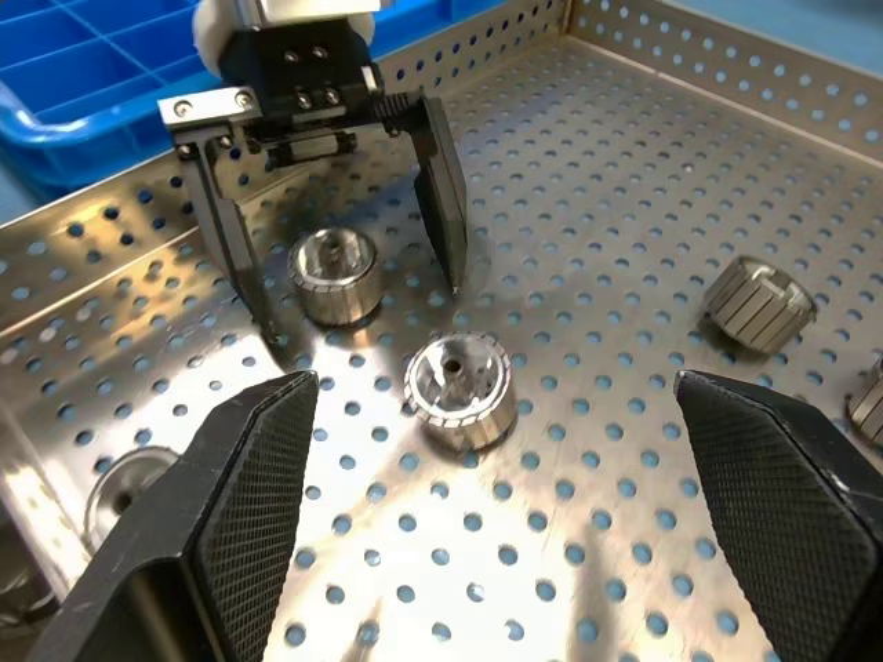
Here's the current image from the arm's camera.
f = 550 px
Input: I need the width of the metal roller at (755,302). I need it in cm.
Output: 3 centimetres
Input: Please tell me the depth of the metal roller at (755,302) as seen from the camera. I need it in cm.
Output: 20 centimetres
